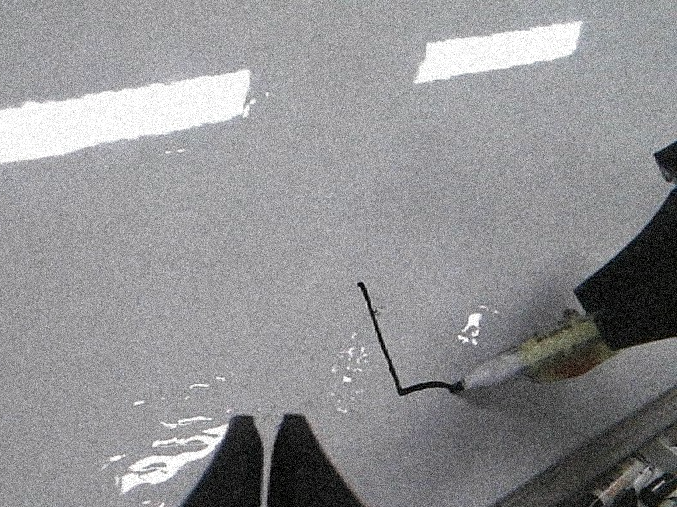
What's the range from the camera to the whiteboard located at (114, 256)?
27 centimeters
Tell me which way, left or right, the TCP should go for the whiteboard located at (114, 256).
left
